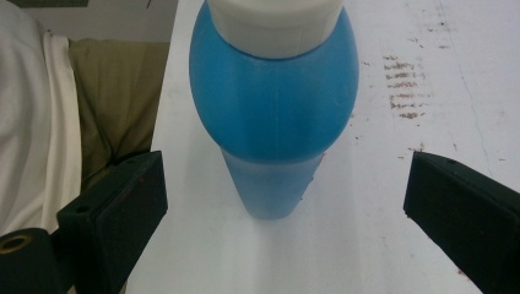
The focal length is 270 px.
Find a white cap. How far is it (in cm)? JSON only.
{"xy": [275, 28], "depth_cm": 5.4}
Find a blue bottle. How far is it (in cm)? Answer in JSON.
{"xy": [275, 102], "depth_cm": 6.8}
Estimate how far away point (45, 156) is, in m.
0.285
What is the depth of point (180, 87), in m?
0.264
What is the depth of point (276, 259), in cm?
20.6
